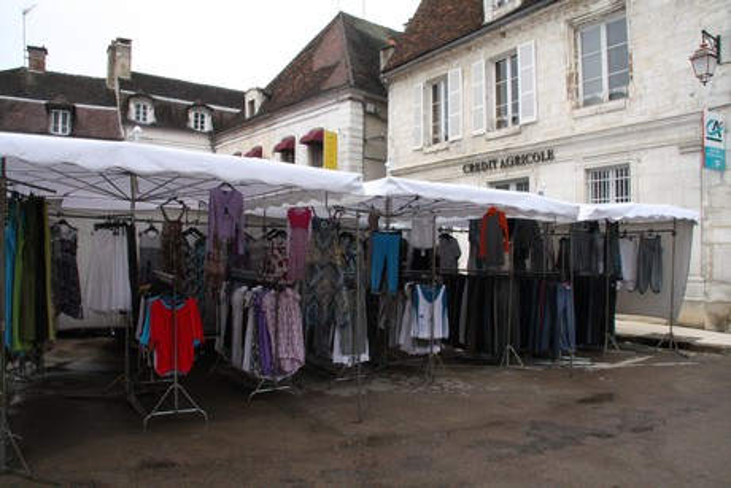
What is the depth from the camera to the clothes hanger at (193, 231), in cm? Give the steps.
Opposite edges: (183, 232), (204, 233)
Real size across the view ≈ 30.6 cm
Size in pixels = √((204 - 183)² + (233 - 232)²) = 21 px
Focal length ≈ 580 px
Distance = focal length × real size / size in pixels = 580 × 30.6 / 21 = 845.1 cm
